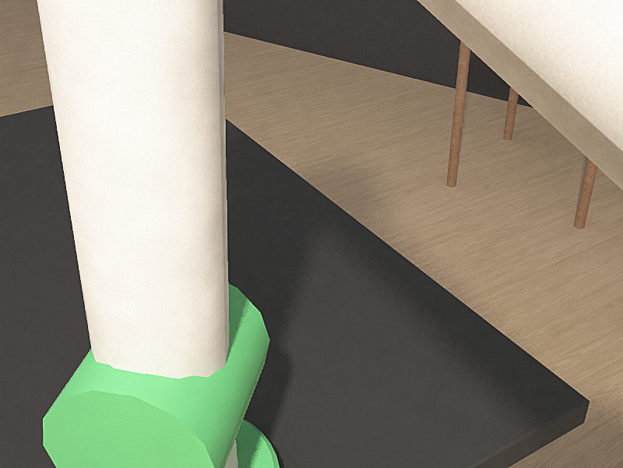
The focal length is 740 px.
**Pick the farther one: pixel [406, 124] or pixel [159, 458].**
Pixel [406, 124] is farther.

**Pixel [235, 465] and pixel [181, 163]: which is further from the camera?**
Pixel [235, 465] is farther.

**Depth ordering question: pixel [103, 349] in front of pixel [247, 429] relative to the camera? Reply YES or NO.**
YES

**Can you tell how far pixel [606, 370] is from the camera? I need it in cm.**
Estimated at 151.2 centimetres.

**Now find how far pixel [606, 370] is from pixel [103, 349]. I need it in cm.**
I'd say 133.4 centimetres.

